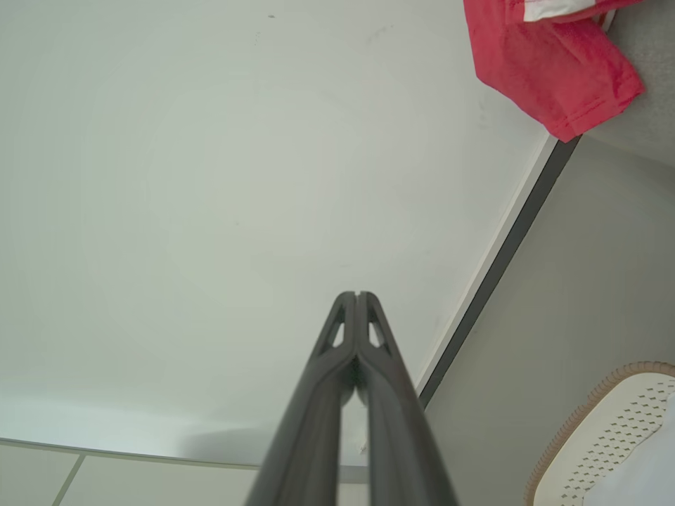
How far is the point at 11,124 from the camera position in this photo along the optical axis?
61.3 cm

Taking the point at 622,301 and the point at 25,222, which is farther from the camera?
the point at 25,222

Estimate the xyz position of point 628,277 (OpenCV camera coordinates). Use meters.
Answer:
(0.442, 0.036, 0.486)

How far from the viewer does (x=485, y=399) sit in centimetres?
76.0

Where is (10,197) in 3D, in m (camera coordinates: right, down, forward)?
(-0.616, -0.104, 0.675)

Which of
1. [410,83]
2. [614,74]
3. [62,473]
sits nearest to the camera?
[614,74]

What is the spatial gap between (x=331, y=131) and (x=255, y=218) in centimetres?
22.7

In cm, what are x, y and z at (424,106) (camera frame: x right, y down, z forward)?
(15.2, -25.7, 61.7)

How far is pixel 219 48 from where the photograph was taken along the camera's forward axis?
571 millimetres

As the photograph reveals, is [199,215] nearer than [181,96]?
No

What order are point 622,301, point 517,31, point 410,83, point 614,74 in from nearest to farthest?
point 614,74 < point 517,31 < point 622,301 < point 410,83

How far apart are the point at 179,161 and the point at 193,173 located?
30 millimetres

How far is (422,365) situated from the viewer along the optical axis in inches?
37.16

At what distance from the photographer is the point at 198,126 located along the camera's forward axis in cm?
62.7

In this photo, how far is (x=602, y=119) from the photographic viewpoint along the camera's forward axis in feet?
0.800

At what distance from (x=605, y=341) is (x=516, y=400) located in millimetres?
235

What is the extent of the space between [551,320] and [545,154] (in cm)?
31.9

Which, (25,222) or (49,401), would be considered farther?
(49,401)

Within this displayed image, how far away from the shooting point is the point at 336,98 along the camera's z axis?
0.609 m

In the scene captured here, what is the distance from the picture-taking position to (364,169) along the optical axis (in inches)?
26.33

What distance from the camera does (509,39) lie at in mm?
258

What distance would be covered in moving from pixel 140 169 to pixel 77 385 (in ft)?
2.188

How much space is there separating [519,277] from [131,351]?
3.110 ft
